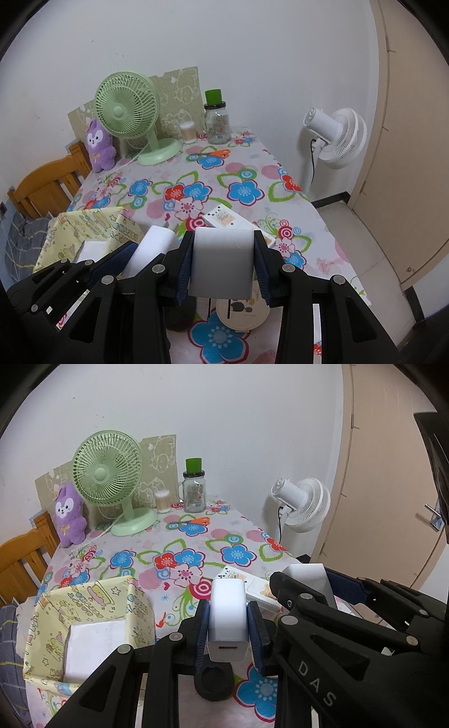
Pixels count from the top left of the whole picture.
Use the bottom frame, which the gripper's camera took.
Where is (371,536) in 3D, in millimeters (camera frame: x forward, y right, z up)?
(795, 921, 147)

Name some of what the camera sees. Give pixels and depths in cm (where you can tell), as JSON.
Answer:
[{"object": "black ring", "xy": [214, 683]}, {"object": "glass jar", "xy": [193, 490]}, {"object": "white block", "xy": [92, 644], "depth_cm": 19.7}, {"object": "yellow patterned box", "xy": [84, 615], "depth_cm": 21.3}, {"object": "white floor fan", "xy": [303, 504], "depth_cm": 70.8}, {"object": "purple plush", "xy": [68, 515]}]

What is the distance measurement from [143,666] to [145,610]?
6.58 inches

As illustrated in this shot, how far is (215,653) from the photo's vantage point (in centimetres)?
11.6

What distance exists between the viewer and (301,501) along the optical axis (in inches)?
27.80

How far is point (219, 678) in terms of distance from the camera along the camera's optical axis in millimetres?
192

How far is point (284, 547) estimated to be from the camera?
1.212 meters

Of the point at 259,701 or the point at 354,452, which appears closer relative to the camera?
the point at 259,701

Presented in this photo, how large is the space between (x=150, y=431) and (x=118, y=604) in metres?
0.574

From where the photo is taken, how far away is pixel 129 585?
19.6 cm

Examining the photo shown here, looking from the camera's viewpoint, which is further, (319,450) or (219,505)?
(319,450)

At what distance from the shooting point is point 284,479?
661 millimetres

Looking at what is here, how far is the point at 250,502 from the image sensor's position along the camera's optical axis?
83.2cm

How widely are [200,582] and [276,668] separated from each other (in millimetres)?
281

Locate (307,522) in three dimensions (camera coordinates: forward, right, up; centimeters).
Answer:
(68.5, 35.7, 16.6)

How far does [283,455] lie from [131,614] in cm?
91.1

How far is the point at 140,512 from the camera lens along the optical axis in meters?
0.537

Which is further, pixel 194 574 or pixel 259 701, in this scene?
pixel 194 574
